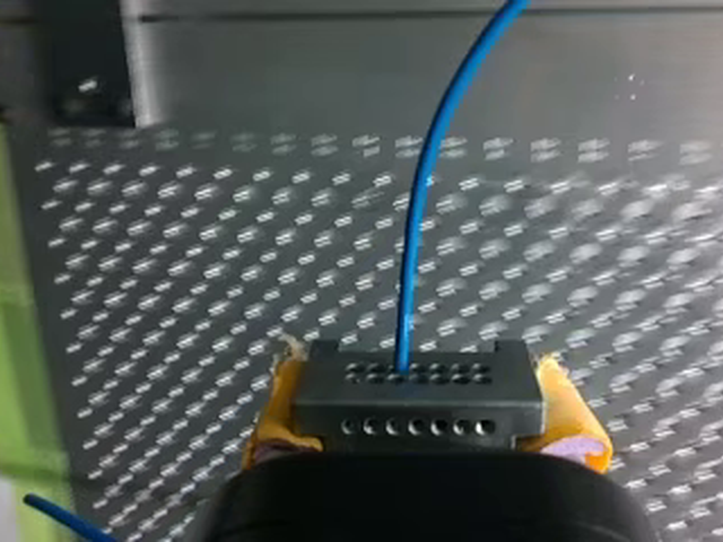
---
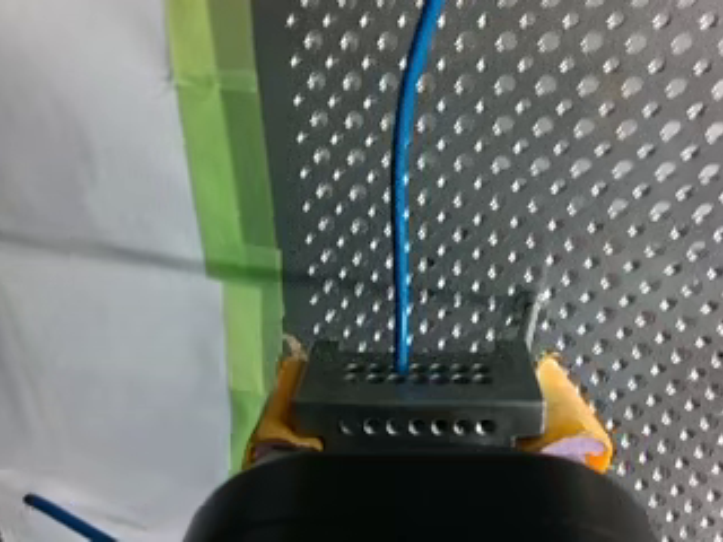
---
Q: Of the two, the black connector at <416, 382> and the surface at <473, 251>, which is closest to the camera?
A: black connector at <416, 382>
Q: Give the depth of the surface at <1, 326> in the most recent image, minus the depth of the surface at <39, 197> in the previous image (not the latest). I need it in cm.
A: 16.5
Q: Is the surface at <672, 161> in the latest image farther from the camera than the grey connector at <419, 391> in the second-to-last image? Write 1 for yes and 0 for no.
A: 1
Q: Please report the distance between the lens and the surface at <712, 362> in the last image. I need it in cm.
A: 35.3
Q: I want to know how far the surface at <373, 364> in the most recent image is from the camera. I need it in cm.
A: 12.1
